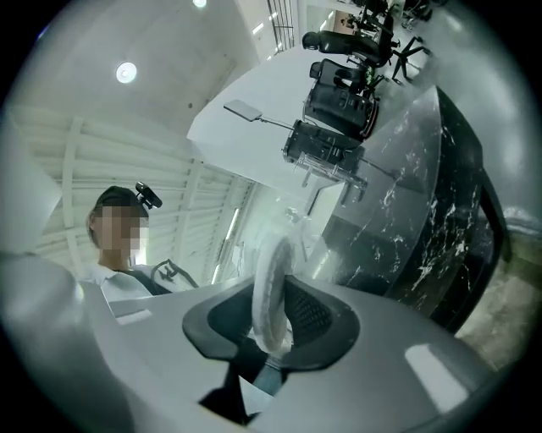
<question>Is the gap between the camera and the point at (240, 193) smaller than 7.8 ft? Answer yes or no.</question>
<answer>no</answer>
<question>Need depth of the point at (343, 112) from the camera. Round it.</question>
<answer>approximately 4 ft</answer>
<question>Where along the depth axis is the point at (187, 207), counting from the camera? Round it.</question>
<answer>approximately 7 ft</answer>
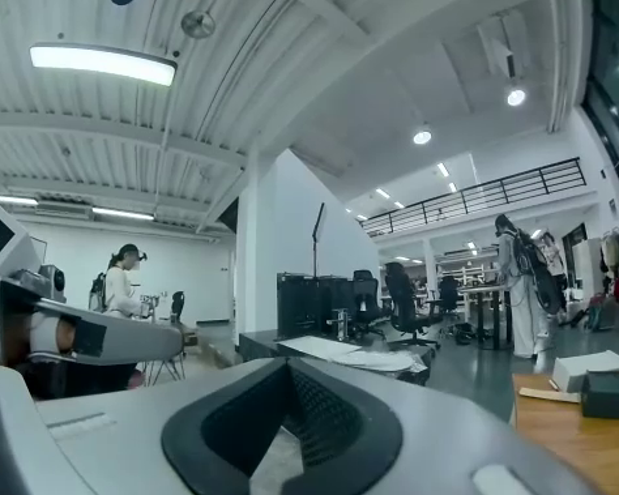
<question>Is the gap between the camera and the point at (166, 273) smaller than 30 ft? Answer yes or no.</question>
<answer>yes</answer>
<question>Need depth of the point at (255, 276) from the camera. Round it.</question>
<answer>approximately 5 ft</answer>
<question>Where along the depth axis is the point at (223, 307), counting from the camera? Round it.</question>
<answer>approximately 14 ft</answer>
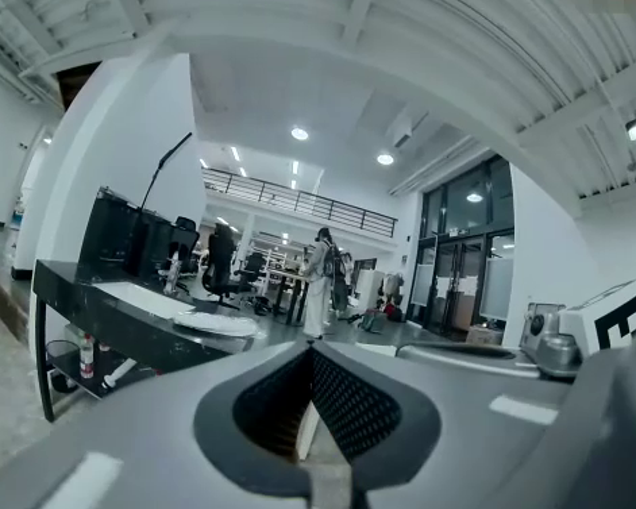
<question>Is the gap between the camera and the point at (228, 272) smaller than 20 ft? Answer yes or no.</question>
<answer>yes</answer>
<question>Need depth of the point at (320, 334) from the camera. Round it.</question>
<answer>approximately 9 ft</answer>
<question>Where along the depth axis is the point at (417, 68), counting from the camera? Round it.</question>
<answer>approximately 4 ft</answer>
